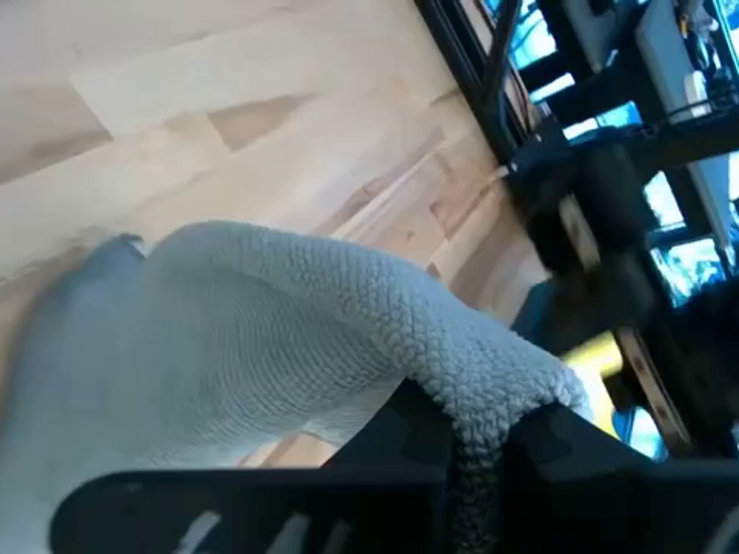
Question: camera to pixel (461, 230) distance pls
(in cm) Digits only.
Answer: 54.7

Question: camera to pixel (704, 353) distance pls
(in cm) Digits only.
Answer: 19.9

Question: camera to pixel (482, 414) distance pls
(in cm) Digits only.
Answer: 7.2

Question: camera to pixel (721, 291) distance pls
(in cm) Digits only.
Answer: 19.7

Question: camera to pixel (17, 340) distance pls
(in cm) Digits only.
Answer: 26.3

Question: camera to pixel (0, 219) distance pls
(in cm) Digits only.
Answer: 27.0

